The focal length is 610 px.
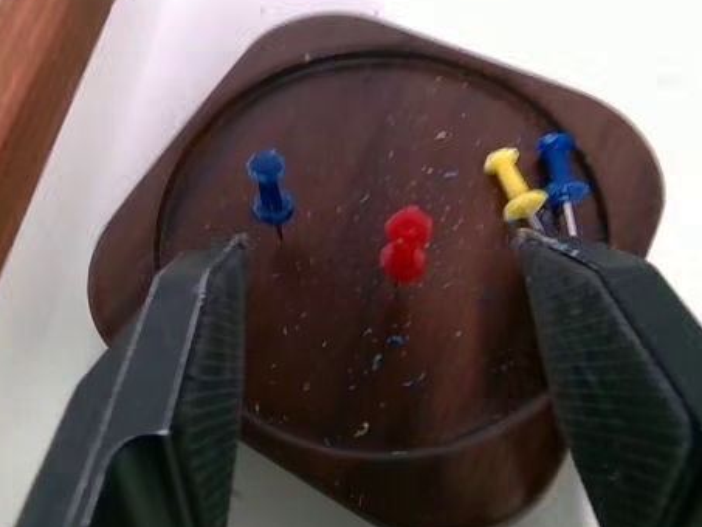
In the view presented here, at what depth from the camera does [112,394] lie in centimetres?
6.2

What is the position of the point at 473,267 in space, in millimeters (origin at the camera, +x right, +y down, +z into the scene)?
(22, 1, 115)

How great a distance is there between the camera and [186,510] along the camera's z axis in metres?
0.064

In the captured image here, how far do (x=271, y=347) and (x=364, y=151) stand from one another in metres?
0.046

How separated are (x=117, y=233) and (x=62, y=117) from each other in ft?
0.148

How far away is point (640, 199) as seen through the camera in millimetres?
118

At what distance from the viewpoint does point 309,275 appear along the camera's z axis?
4.54 inches

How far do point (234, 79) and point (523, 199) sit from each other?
2.61 inches

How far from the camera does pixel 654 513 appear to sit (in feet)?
0.221

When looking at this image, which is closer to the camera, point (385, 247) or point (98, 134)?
point (385, 247)

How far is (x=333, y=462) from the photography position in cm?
10.0

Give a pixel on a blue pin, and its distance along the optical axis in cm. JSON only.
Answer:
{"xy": [265, 186], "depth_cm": 10.1}

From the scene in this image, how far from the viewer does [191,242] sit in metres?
0.117

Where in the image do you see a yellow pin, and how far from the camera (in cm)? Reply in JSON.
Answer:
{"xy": [513, 182], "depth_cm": 12.1}

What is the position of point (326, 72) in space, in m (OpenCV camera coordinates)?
(-0.006, -0.043, 0.135)

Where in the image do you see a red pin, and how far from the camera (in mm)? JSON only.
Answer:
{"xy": [405, 244], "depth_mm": 108}

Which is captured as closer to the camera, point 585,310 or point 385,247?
point 585,310

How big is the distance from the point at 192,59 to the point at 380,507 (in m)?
0.111

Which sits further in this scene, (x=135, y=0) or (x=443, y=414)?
(x=135, y=0)

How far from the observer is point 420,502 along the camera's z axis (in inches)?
3.86
